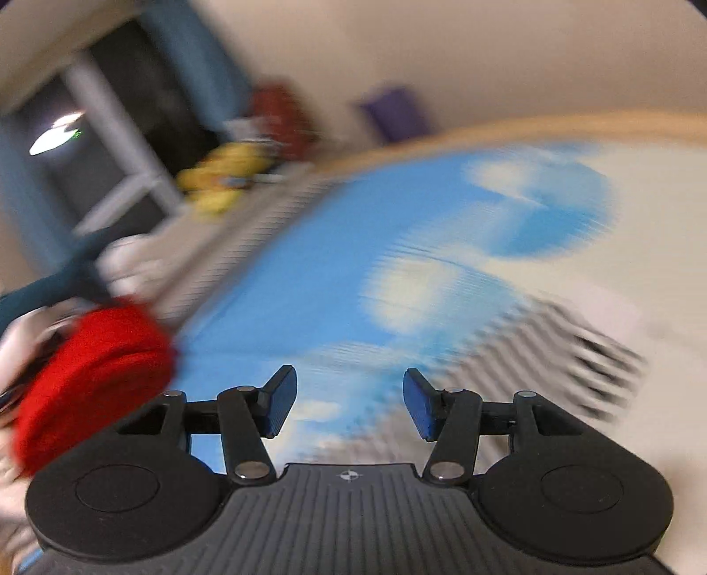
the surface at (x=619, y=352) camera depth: 0.203 m
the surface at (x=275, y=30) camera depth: 1.045 m
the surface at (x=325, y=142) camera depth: 1.265 m
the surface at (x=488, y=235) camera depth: 0.430 m
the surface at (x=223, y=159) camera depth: 1.194 m
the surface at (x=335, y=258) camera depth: 0.667 m
